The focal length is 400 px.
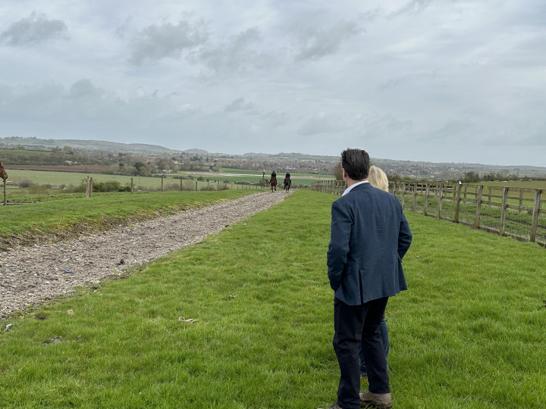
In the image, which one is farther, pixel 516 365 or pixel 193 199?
pixel 193 199

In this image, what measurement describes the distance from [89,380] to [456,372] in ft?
13.2

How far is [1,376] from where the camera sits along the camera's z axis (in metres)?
4.34

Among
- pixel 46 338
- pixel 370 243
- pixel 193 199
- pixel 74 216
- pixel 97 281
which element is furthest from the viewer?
pixel 193 199

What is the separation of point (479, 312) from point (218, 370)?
13.6ft

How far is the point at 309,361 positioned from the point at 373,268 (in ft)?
6.23

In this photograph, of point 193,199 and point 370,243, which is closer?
point 370,243

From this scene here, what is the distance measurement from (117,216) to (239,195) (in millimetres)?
29062

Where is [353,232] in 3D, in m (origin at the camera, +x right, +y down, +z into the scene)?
(0.73, 0.25, 3.64)

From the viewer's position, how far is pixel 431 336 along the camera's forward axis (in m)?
5.50

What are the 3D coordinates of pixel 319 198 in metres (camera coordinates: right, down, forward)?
(4.73, -0.64, 40.93)

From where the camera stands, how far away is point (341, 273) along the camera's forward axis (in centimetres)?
364

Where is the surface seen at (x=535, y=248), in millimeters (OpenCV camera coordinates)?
(7455, 1265, 11403)

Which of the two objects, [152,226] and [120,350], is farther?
[152,226]

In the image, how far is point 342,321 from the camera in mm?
3709

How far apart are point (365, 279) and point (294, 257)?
7831 mm

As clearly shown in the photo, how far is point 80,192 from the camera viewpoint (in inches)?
1813

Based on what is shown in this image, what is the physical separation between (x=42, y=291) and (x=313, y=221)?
41.1ft

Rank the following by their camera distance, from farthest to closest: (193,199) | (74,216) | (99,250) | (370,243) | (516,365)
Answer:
(193,199)
(74,216)
(99,250)
(516,365)
(370,243)

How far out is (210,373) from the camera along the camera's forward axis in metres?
4.60

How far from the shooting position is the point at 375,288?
364 centimetres

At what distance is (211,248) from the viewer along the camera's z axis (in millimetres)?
12530

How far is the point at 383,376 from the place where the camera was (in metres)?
3.91
